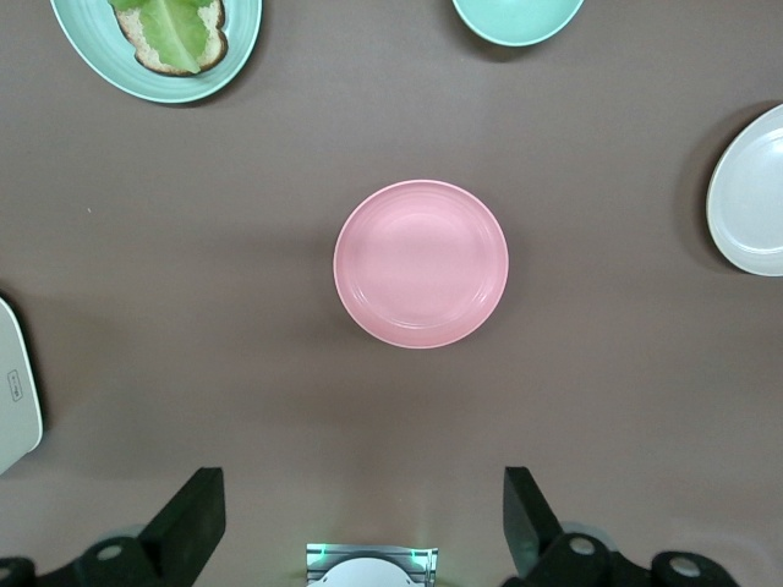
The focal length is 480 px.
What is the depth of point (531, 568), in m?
0.10
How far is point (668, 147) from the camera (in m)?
0.52
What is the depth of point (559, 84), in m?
0.50
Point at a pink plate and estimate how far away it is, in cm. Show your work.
Position in the image: (420, 251)
Edges: (334, 264), (507, 264)
Apparent span = 507 - 334 = 173 px
Real span ~ 19.6 cm
Distance = focal length * real span / apparent span = 480 * 19.6 / 173 = 54.4 cm
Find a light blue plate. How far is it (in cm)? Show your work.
Position in the image: (512, 23)
Edges: (465, 23), (568, 23)
Apparent span = 568 - 465 = 103 px
Real span ~ 9.9 cm
Distance = focal length * real span / apparent span = 480 * 9.9 / 103 = 46.1 cm
